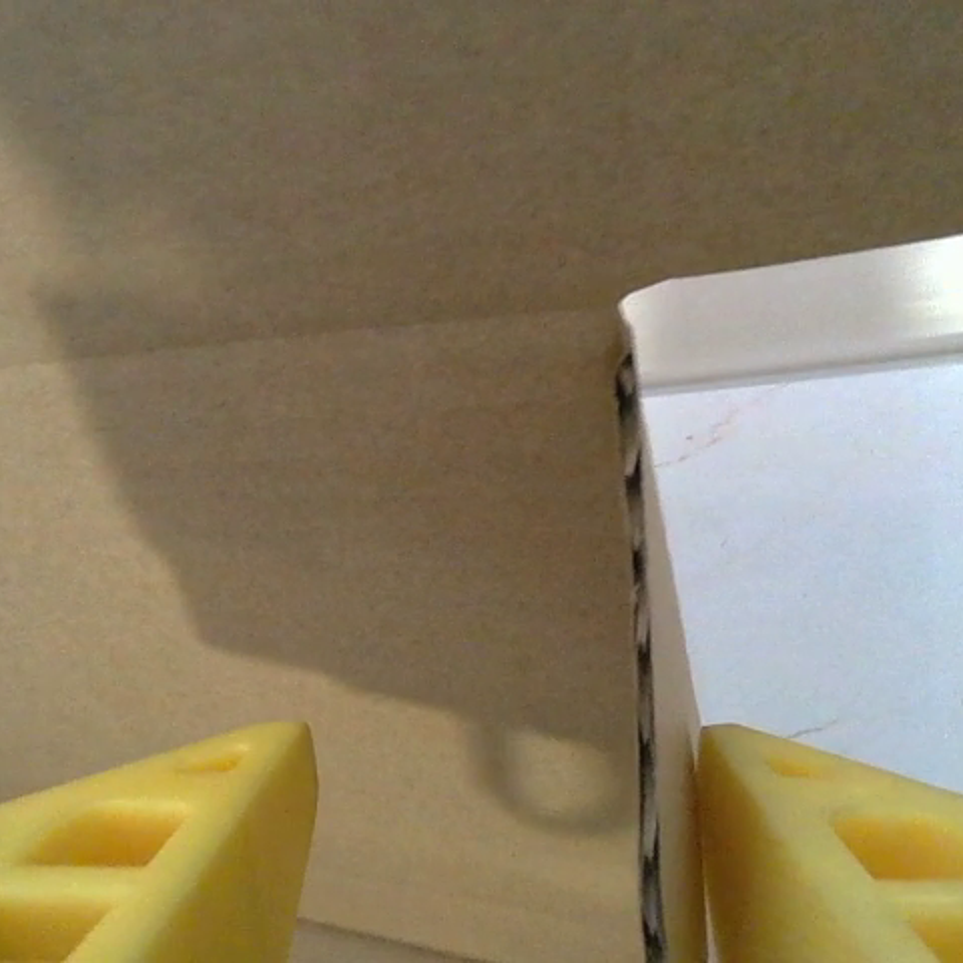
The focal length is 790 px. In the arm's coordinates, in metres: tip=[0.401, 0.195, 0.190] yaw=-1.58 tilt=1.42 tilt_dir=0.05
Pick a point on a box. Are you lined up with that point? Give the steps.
Box: at (241, 342)
Going straight down, the gripper lands: below the image
Error right in the image: about -0.017 m
Error up in the image: about 0.028 m
Image right, in the arm's axes = (cos(yaw), sin(yaw)) = (cos(-1.58), sin(-1.58)) = (-0.009, -1.000)
Image up, in the arm's axes = (-sin(yaw), cos(yaw)) = (1.000, -0.009)
Move = error right * image right + error up * image up = -0.017 * (-0.009, -1.000) + 0.028 * (1.000, -0.009) = (0.028, 0.017) m
Goal = tip + move = (0.401, 0.195) + (0.028, 0.017) = (0.429, 0.212) m
Length of the move = sqrt(0.028^2 + 0.017^2) = 0.033 m
Lined up (within 0.02 m)? 0.033 >= 0.02, so no
